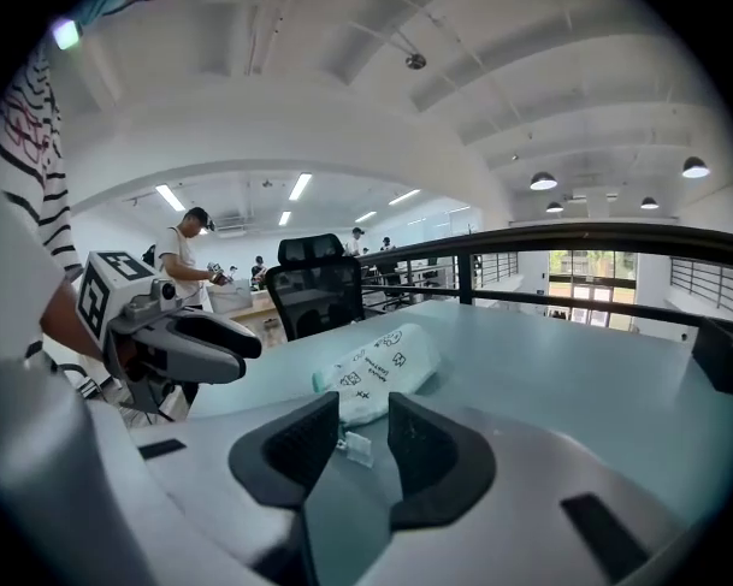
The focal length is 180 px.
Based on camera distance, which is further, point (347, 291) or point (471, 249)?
point (347, 291)

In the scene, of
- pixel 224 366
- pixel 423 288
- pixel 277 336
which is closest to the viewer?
pixel 224 366

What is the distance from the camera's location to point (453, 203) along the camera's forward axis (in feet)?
15.415

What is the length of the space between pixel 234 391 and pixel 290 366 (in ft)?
0.400

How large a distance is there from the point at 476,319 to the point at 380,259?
2.441 feet

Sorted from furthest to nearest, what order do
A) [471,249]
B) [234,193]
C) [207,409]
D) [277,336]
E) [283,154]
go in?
[234,193], [277,336], [283,154], [471,249], [207,409]

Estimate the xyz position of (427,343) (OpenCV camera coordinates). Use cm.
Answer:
(8.6, 7.0, 24.2)

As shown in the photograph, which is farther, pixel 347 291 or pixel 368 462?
pixel 347 291

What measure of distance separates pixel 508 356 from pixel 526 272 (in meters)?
6.460

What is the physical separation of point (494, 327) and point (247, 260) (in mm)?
5653

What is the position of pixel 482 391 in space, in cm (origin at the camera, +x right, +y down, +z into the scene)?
(16.3, 13.6, 21.1)

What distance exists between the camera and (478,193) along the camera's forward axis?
3779 mm

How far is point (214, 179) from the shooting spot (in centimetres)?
276.9

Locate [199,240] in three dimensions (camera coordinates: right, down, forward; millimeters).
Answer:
(-4656, -1550, 3907)

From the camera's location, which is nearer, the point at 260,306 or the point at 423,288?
the point at 423,288

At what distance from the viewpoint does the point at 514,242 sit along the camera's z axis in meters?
0.508

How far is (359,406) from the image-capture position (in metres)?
0.201

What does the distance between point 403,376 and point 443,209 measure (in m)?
5.864

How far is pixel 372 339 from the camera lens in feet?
1.441

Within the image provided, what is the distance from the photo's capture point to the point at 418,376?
0.218m

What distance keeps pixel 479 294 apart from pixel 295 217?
17.218 feet

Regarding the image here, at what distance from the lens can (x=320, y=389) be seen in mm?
241

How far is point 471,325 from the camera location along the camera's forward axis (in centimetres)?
44.5
